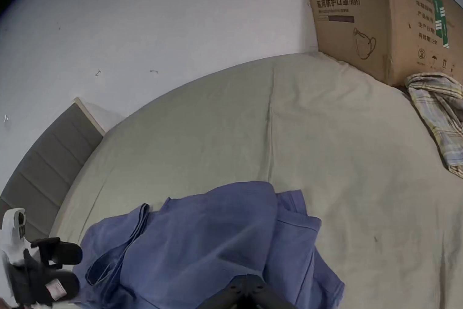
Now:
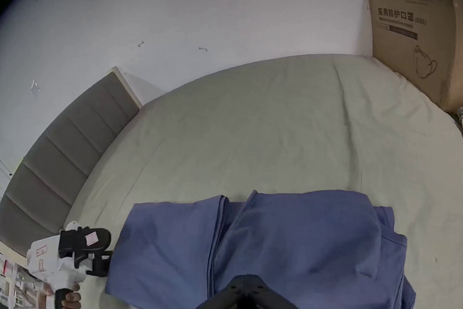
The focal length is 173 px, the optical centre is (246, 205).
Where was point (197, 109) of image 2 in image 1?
[145, 131]
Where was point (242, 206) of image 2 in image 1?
[158, 212]
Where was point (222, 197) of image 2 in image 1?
[143, 204]
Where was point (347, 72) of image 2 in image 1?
[285, 70]
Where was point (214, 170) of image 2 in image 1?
[148, 185]
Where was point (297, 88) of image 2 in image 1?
[230, 95]
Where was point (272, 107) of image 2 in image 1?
[204, 118]
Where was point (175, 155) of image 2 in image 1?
[123, 176]
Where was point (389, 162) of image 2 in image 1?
[309, 145]
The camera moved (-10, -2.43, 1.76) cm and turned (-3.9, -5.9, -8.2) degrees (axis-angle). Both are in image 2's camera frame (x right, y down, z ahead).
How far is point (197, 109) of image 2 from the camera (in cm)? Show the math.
In image 1: (145, 131)
Lens distortion: too large to triangulate
Depth by eye ~ 51.7 cm
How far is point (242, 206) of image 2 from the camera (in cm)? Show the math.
In image 1: (158, 212)
Lens distortion: too large to triangulate
Depth by eye ~ 24.5 cm
